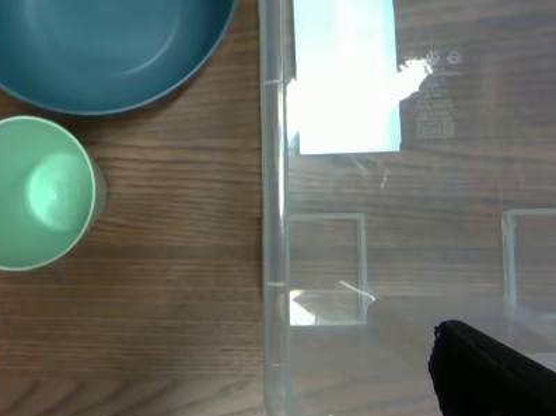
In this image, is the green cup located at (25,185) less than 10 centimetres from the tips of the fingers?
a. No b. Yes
a.
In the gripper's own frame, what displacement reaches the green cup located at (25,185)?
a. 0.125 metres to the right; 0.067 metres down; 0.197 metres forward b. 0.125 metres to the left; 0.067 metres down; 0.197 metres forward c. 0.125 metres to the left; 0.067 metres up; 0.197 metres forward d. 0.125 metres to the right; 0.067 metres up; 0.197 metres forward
b.
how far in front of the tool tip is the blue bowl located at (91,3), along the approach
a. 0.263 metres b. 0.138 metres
a.
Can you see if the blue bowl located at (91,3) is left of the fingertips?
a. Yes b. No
a.
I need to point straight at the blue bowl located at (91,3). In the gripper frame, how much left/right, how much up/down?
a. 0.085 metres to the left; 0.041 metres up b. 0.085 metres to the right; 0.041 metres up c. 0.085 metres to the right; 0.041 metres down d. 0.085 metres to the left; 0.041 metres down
a.
